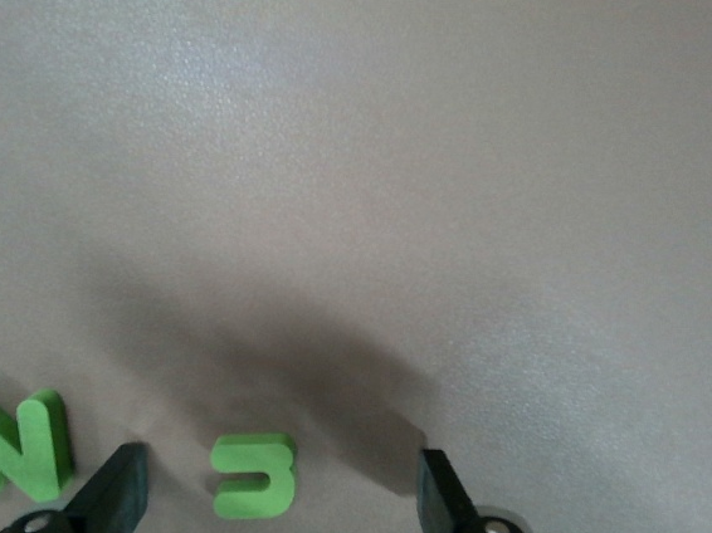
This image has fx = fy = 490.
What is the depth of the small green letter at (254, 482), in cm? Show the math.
Physical span ≈ 2.4 cm
Edges: (252, 435), (256, 517)
Span in the image = √((256 - 252)² + (517 - 435)²) = 82 px
Depth = focal length · physical span / span in the image = 490 · 2.4 / 82 = 14.3 cm
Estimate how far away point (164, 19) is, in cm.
12.9
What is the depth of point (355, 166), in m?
0.137
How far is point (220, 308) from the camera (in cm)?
14.2
